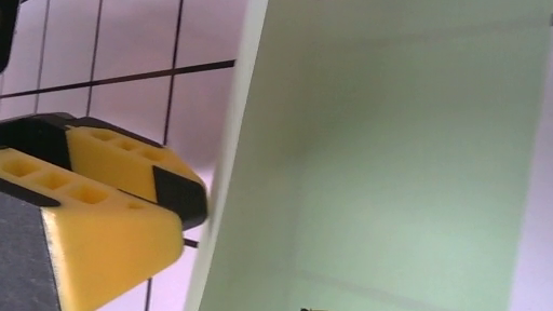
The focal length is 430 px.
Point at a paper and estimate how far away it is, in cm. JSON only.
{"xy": [410, 130], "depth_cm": 16.1}
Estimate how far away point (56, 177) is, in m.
0.130
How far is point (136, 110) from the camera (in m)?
0.287
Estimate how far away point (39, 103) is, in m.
0.396
